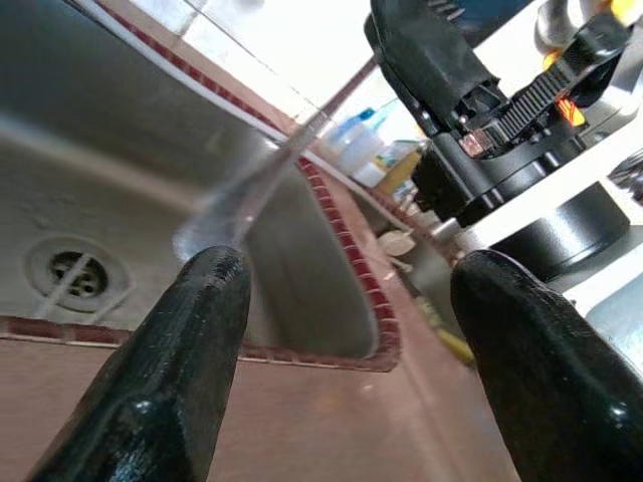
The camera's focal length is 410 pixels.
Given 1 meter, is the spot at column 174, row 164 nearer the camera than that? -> Yes
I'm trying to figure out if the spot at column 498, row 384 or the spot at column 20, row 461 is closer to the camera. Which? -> The spot at column 498, row 384
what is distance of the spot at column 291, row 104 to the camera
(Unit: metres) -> About 0.587 meters
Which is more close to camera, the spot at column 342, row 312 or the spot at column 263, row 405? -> The spot at column 263, row 405
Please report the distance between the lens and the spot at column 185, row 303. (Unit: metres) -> About 0.072 meters
